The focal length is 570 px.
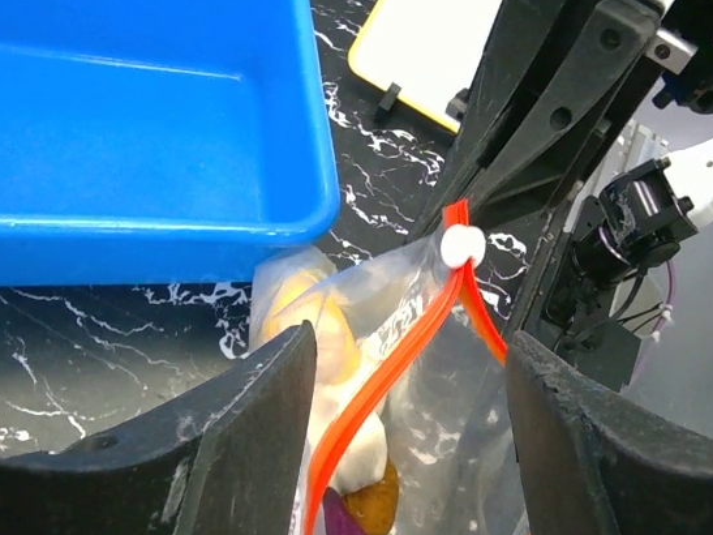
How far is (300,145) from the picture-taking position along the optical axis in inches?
18.02

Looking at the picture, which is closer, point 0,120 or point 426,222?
point 426,222

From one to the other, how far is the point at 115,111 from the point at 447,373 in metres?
0.391

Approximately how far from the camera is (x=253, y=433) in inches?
3.98

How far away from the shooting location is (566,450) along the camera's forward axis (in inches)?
3.32

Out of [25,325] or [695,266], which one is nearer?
[25,325]

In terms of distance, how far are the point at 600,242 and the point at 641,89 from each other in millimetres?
354

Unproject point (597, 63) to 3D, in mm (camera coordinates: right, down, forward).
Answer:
(89, -75, 199)

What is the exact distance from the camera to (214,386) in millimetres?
107

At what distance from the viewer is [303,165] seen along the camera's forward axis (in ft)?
1.476

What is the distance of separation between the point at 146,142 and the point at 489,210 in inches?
15.74

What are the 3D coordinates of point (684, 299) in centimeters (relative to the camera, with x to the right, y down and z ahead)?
(39.1, 3.8, 63.1)

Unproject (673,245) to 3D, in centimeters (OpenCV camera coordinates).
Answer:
(29.8, -2.0, 50.1)

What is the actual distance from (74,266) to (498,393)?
1.184 feet

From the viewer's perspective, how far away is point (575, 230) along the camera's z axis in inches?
24.75

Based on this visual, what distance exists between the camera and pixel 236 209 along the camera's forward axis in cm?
52.9

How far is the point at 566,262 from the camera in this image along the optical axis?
591 mm

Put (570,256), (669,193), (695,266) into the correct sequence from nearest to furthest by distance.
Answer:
(669,193) < (570,256) < (695,266)

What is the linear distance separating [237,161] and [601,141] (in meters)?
0.389

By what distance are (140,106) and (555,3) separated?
0.453 meters

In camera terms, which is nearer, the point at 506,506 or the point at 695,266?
the point at 506,506

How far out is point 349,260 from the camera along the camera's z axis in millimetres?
537

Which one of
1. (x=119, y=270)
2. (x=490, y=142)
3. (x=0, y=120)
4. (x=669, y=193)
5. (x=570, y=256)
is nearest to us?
(x=490, y=142)
